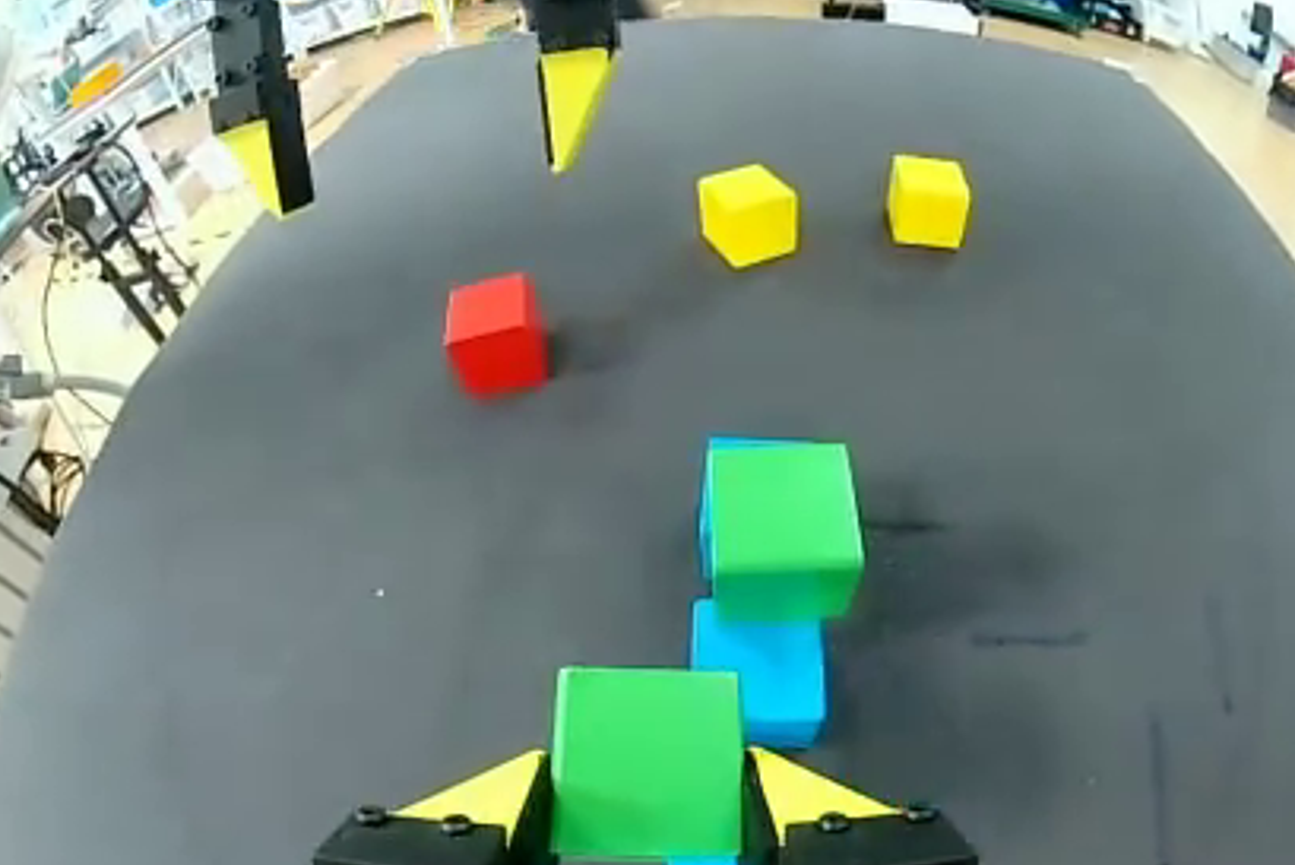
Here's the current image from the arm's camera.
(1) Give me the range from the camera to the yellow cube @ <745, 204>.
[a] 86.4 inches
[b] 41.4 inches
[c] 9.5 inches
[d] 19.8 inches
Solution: c
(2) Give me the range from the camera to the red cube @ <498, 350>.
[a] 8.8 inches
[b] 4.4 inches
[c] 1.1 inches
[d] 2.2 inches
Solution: a
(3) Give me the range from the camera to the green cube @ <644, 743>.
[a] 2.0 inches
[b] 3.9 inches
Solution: b
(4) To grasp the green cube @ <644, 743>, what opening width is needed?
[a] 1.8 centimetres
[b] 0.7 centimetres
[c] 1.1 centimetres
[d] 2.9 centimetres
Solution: d
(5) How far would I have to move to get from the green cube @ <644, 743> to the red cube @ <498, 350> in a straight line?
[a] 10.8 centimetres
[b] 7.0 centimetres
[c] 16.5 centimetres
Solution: c
